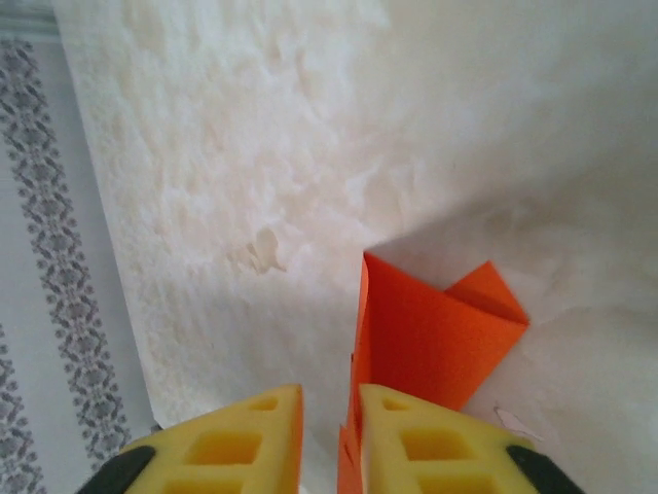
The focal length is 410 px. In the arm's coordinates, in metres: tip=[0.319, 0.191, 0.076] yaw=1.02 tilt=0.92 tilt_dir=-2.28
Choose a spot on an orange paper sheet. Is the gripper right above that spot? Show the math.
Orange paper sheet: pixel (428, 344)
Going straight down, the gripper lands at: (490, 320)
Gap right in the picture ≈ -0.022 m
Gap up in the picture ≈ -0.018 m
Picture right, in the arm's axes = (cos(yaw), sin(yaw)) = (cos(1.02), sin(1.02)) = (0.523, 0.852)
Picture up, in the arm's axes = (-sin(yaw), cos(yaw)) = (-0.852, 0.523)
Move = gap right × picture right + gap up × picture up = -0.022 × (0.523, 0.852) + (-0.018) × (-0.852, 0.523) = (0.004, -0.028) m
Goal = tip + move = (0.319, 0.191) + (0.004, -0.028) = (0.323, 0.163) m
Length of the move = √(0.004² + (-0.028)²) = 0.028 m
Lined up (within 0.02 m)? 0.028 ≥ 0.02, so no
